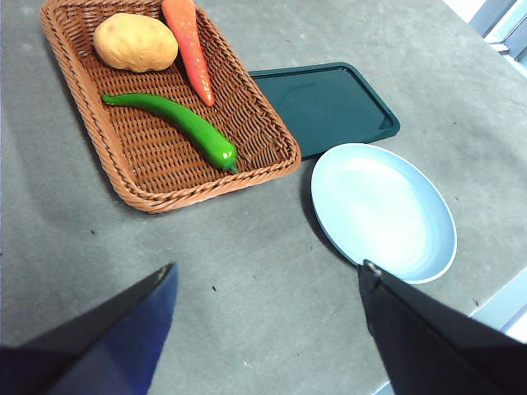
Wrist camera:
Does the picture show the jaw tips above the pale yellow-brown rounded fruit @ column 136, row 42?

no

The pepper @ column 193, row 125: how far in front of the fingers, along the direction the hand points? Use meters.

0.297m

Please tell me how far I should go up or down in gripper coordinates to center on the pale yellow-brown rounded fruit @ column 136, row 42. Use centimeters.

8.8cm up

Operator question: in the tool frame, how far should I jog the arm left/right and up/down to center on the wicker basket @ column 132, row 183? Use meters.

0.113m to the left, 0.026m down

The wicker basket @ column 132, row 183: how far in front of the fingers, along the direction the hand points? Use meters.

0.181m

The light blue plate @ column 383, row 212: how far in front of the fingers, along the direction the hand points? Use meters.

0.330m

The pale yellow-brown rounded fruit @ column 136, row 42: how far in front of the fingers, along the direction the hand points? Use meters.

0.338m

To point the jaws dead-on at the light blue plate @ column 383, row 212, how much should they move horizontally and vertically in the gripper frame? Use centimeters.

14.6cm to the right, 11.5cm down

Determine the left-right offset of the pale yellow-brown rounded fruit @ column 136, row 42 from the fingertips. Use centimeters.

14.8cm to the left

